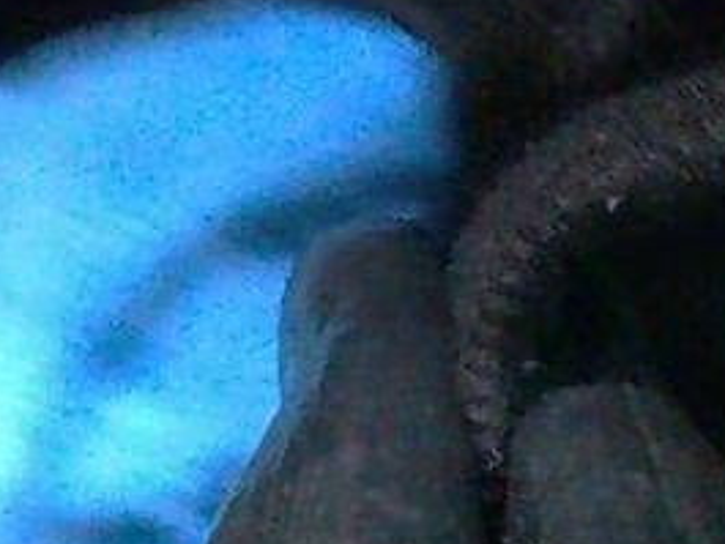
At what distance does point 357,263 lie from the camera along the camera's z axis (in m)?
0.080

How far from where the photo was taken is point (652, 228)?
2.95 inches

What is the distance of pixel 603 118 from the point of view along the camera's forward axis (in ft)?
0.245

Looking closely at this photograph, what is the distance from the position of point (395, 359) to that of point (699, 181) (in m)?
0.024

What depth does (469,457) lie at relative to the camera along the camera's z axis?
0.223 ft

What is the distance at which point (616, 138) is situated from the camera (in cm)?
7.4

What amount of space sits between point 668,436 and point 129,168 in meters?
0.056

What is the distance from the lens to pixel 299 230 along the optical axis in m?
0.099

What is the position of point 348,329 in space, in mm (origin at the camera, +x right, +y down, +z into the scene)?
(-1, 4, 73)

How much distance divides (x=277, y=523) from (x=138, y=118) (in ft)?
0.163

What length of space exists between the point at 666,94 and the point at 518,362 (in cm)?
2.1

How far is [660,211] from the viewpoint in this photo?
0.075 metres

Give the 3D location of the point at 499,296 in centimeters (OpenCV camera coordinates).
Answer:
(0.9, 0.2, 7.3)

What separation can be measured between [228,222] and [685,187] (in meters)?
0.042

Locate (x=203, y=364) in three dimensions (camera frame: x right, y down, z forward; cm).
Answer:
(-1.4, 0.8, 10.1)

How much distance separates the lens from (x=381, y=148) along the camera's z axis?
0.095 metres

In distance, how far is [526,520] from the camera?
63mm
